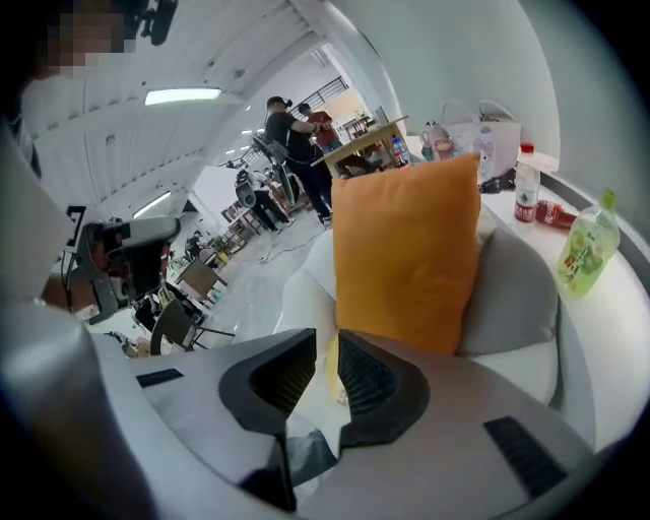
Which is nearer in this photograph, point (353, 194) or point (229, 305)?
point (353, 194)

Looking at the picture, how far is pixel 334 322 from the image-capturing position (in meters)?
0.537

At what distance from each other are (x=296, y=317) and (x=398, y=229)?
0.461m

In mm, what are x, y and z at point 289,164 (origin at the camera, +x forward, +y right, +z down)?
(1360, -350, -903)

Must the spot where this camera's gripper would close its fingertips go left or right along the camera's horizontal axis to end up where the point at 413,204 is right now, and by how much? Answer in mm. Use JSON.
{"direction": "right", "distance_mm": 180}

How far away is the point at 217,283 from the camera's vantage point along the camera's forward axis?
2.595 metres

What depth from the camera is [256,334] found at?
1153 millimetres

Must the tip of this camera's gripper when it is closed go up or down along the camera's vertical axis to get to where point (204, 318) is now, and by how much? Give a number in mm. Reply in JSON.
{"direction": "down", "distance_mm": 991}

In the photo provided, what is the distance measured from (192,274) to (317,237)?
2.187 meters

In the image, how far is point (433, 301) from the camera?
27.0 centimetres

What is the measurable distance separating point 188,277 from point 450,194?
10.101ft

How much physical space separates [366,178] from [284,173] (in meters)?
1.252

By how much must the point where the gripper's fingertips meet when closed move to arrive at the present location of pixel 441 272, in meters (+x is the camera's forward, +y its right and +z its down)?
(0.149, 0.231, -0.020)

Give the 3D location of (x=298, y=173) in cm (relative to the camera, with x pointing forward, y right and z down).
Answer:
(144.6, -28.1, -84.4)

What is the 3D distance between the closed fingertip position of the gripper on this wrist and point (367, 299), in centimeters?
29.9

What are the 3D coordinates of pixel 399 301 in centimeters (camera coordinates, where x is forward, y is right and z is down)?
(31.6, 16.6, 10.2)

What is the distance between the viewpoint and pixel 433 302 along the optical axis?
10.65 inches

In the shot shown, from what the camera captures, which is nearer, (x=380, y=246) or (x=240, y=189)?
(x=380, y=246)

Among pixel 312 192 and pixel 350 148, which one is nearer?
pixel 350 148

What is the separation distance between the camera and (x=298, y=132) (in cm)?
121.2

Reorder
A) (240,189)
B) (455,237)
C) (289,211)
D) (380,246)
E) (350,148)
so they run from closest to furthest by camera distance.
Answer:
(455,237) → (380,246) → (350,148) → (240,189) → (289,211)

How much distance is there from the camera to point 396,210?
0.293 meters

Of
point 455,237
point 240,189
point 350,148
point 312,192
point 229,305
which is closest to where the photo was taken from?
point 455,237

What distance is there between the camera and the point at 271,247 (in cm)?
262.8

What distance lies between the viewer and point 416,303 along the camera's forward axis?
292mm

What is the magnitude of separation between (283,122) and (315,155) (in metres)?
0.438

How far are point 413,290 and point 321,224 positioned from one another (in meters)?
1.877
